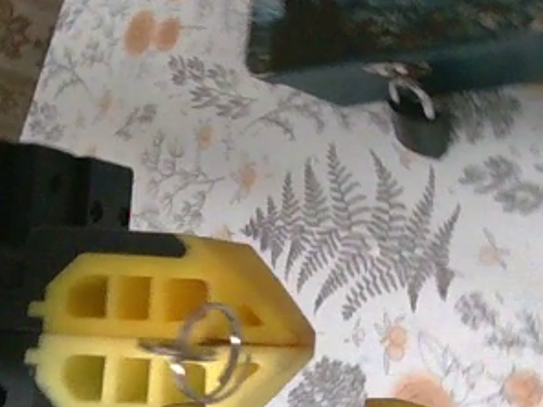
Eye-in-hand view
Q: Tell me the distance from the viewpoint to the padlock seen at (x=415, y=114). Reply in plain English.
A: About 37.0 centimeters from the camera.
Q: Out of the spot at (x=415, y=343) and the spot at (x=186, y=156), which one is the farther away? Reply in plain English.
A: That's the spot at (x=186, y=156).
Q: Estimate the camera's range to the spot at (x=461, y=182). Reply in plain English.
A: Somewhere near 37.8 centimeters.
